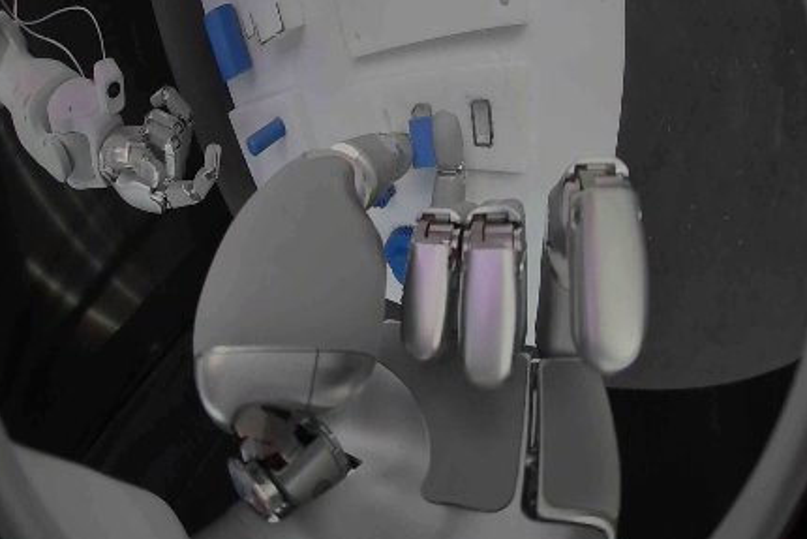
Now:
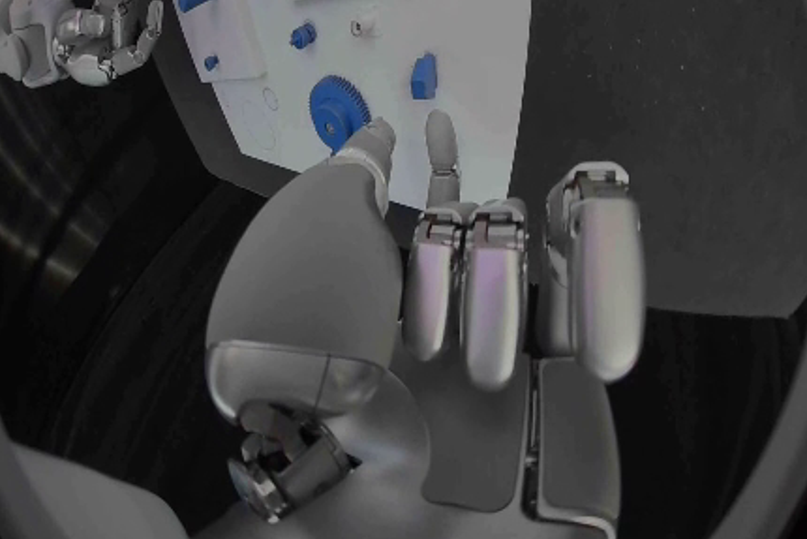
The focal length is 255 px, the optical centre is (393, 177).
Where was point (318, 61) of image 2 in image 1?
[396, 212]
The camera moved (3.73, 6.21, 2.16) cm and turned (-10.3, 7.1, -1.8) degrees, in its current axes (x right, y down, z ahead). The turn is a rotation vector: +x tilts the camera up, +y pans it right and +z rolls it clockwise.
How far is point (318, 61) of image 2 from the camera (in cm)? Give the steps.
Same point in image 1: (396, 212)
Lens distortion: too large to triangulate
Estimated depth ≈ 19.6 cm
